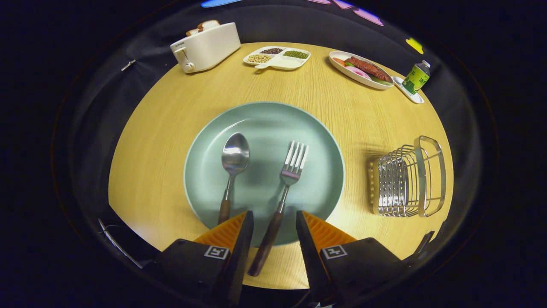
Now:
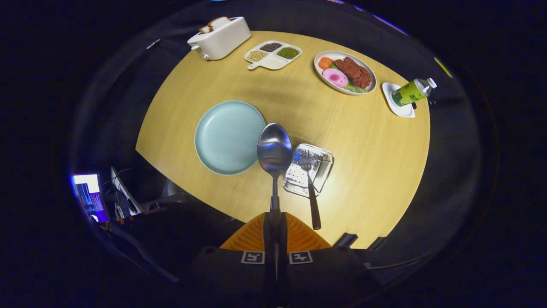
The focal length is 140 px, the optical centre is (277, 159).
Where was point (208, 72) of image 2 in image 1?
[193, 86]
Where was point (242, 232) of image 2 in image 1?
on the gripper
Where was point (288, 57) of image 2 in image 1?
[300, 57]
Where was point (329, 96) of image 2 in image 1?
[366, 93]
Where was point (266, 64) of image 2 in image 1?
[276, 64]
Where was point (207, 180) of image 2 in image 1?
hidden
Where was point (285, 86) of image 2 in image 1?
[314, 85]
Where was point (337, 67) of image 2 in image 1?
[353, 65]
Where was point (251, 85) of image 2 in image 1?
[268, 87]
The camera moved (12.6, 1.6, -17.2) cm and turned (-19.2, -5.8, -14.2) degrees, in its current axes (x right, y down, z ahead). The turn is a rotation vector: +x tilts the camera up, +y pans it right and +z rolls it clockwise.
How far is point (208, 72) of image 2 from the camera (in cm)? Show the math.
Match in image 1: (193, 86)
Lens distortion: too large to triangulate
Depth ≈ 36.2 cm
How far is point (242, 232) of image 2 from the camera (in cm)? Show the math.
Match in image 1: it moves with the camera, so can't triangulate
Depth ≈ 9.8 cm
